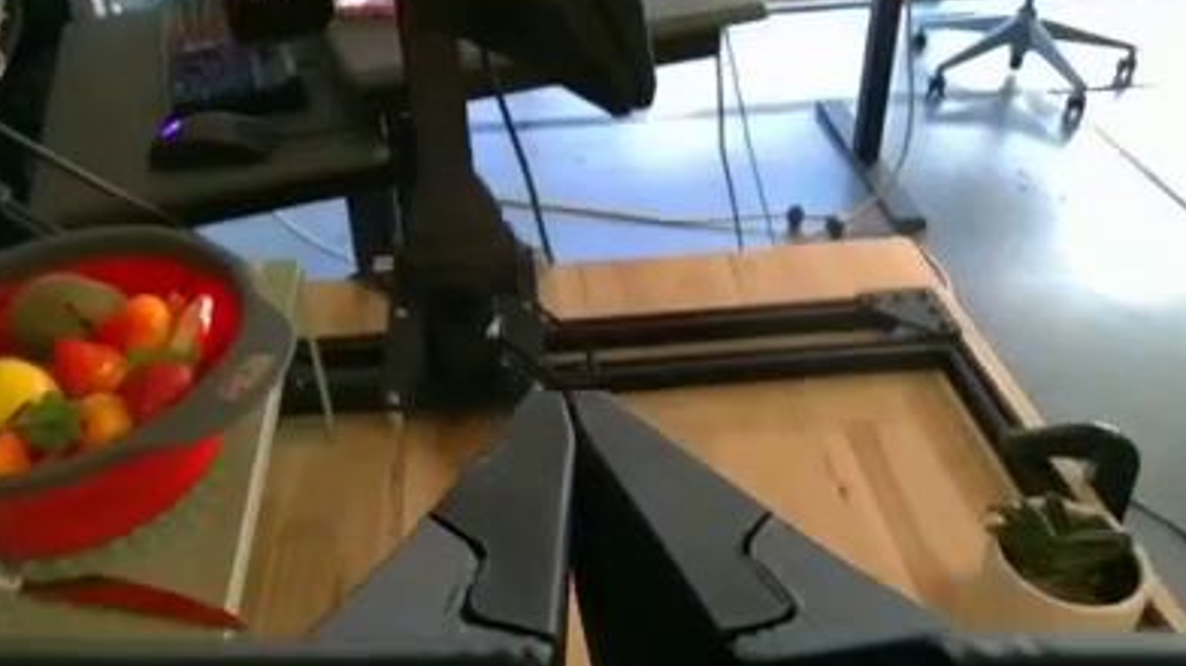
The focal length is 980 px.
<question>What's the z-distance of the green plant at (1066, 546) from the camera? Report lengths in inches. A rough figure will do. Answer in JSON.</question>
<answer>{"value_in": 20}</answer>
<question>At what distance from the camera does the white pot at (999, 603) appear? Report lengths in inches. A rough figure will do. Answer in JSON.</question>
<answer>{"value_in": 20}</answer>
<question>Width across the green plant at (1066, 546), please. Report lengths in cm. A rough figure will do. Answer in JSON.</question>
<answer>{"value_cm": 5}</answer>
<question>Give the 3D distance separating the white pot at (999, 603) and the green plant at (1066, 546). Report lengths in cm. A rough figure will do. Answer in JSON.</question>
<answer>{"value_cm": 5}</answer>
